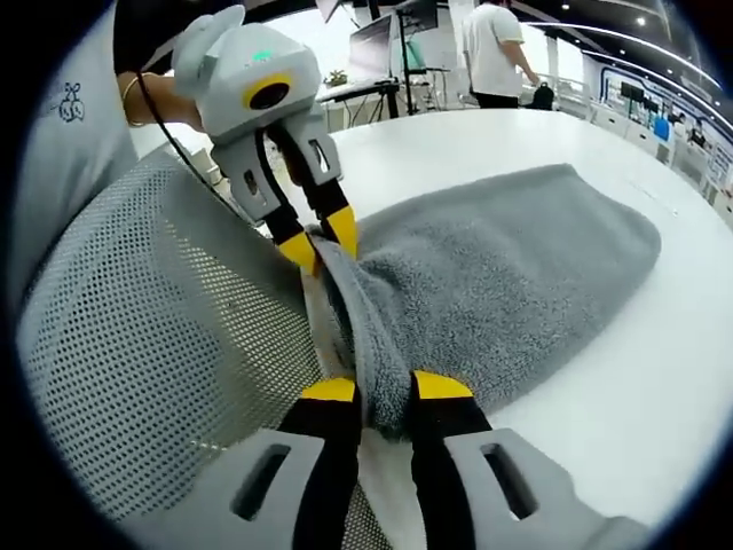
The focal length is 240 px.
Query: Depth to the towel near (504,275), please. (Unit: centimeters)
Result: I'd say 15 centimeters.
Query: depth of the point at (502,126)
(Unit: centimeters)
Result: It's roughly 46 centimeters from the lens.
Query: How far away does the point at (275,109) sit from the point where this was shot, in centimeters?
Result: Depth: 11 centimeters.
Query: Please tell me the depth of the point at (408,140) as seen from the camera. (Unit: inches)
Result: Estimated at 17 inches.
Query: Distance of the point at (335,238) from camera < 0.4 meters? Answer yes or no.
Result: yes
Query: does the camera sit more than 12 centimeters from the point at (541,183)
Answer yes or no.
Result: yes
